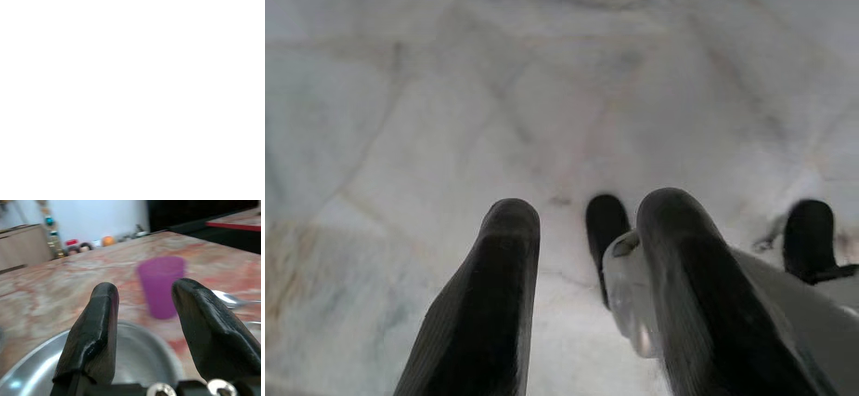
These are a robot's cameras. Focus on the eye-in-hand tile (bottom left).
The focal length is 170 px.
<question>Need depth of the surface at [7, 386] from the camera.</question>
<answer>17.6 centimeters.</answer>
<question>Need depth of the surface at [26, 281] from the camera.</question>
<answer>59.9 centimeters.</answer>
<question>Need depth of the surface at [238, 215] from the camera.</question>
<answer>85.3 centimeters.</answer>
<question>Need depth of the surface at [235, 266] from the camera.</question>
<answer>36.8 centimeters.</answer>
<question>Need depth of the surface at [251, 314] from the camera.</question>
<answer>23.0 centimeters.</answer>
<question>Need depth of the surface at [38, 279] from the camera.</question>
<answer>58.0 centimeters.</answer>
